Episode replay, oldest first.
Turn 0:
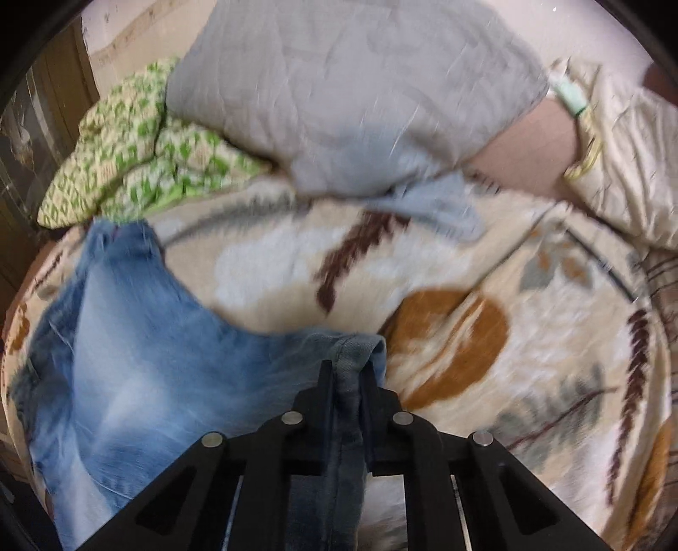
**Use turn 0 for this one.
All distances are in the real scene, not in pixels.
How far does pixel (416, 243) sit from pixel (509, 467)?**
A string stretched from pixel (509, 467) to pixel (416, 243) would measure 206 millimetres.

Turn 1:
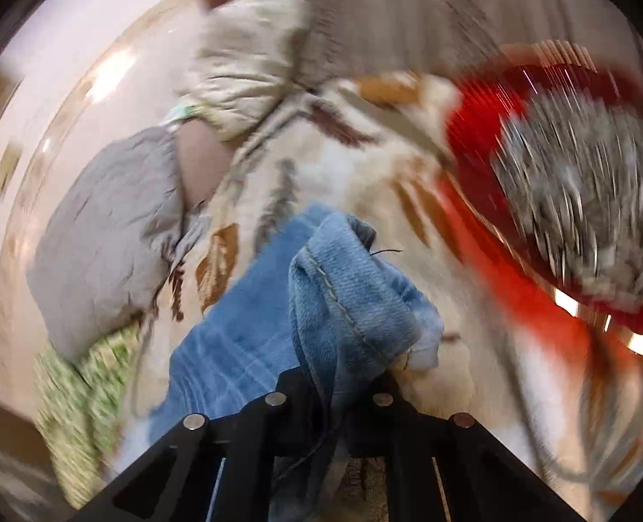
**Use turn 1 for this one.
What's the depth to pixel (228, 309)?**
The distance from the camera to pixel (228, 309) comes out to 170 millimetres.

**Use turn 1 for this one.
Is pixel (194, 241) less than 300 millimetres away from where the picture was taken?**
no

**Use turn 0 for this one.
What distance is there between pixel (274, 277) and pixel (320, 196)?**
The distance from pixel (274, 277) to pixel (320, 196) is 103 millimetres.

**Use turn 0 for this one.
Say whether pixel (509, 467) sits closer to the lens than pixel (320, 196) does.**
yes

